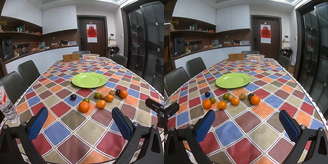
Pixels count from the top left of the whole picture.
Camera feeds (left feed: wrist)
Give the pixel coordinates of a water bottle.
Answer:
(1, 99)

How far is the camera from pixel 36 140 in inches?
6.08

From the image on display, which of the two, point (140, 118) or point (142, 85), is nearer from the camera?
point (140, 118)

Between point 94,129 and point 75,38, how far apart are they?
2426 millimetres

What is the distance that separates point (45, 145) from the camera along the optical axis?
0.145 meters

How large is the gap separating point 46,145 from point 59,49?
2.201 meters

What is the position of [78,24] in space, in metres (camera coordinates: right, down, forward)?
(-0.098, -1.664, 1.804)

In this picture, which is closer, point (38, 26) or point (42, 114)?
point (42, 114)

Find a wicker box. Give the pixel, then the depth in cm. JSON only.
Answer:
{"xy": [71, 57], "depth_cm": 113.0}

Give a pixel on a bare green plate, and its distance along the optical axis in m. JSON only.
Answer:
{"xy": [89, 80], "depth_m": 0.495}

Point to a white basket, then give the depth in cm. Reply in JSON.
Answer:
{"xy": [91, 57], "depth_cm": 102.4}

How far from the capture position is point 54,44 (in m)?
2.081

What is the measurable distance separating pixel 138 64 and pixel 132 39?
0.687 meters

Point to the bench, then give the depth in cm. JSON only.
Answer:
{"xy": [68, 127], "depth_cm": 21.1}

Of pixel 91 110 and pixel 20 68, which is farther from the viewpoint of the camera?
pixel 20 68

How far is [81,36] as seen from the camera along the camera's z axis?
7.400 ft

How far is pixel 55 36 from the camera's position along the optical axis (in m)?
2.015

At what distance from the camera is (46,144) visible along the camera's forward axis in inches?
5.94

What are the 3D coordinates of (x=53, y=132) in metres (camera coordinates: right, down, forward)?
(-0.088, 0.156, 0.192)

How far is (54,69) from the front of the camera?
0.820m

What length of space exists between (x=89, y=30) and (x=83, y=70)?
221.2cm

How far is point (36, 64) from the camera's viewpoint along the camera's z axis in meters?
1.339
